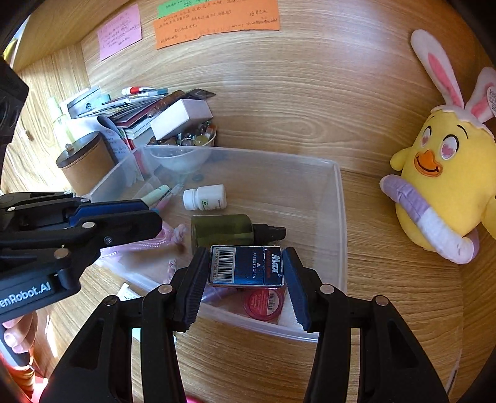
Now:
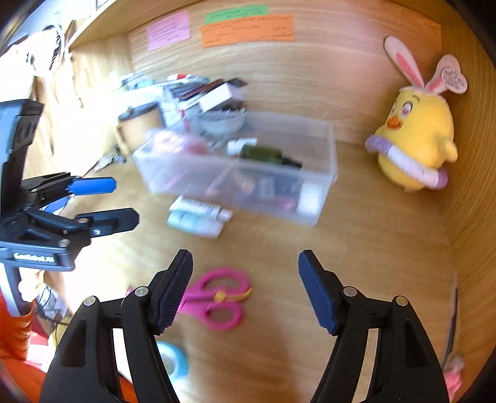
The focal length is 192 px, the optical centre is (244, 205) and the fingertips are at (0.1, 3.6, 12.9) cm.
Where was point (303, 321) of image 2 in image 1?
out of view
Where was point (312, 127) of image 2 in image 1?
[310, 166]
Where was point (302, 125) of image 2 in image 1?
[293, 162]
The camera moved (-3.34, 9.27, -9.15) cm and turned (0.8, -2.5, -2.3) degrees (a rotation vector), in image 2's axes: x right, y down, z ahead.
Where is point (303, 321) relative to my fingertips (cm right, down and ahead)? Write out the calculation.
Same point in image 1: out of view, so can't triangulate
Estimated depth ≈ 14.2 cm
Right of the camera ≈ 5.3 cm
Down from the camera ≈ 10.3 cm
From the fingertips = (right, down, depth) − fingertips = (5.3, 10.3, 14.2) − (0.1, 3.6, 12.9) = (5.2, 6.7, 1.3) cm
Would closing now pinch that exact spot? no
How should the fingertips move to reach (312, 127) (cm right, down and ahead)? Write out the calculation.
Same point in image 1: (310, 166)
Lens distortion: too large to triangulate
Estimated depth ≈ 27.6 cm
Right of the camera ≈ 11.0 cm
Down from the camera ≈ -12.6 cm
From the fingertips = (right, down, depth) − fingertips = (11.0, -12.6, 27.6) − (0.1, 3.6, 12.9) = (10.9, -16.2, 14.7) cm
Would closing now pinch that exact spot? no
